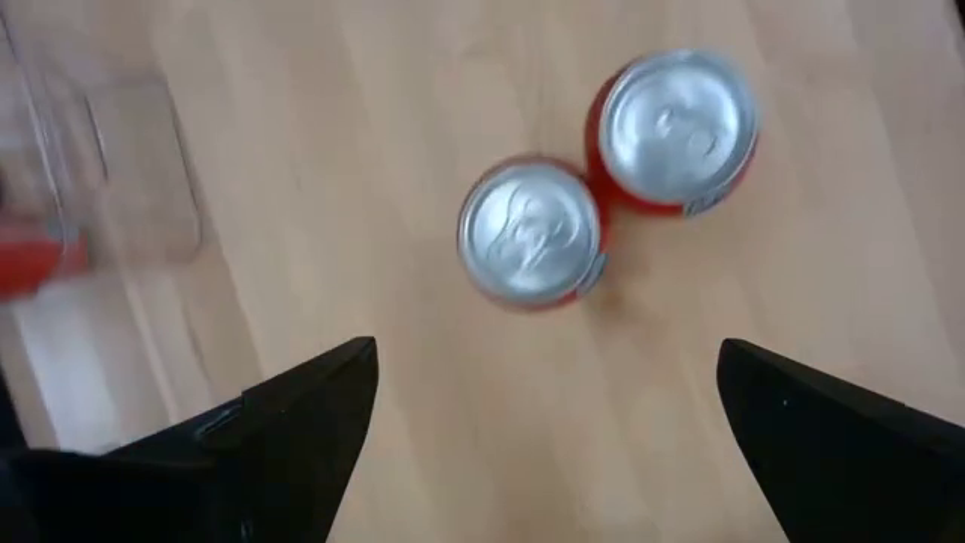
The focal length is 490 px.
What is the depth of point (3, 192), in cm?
38.3
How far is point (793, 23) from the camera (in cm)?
27.3
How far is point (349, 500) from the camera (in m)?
0.358
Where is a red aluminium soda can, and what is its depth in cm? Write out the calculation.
Pixel: (534, 219)
Endpoints: (524, 308), (541, 156)
Apparent span = sqrt((541 - 524)^2 + (308 - 156)^2) = 153 px
Actual span ≈ 6.0 cm
Distance = focal length * actual span / apparent span = 490 * 6.0 / 153 = 19.2 cm
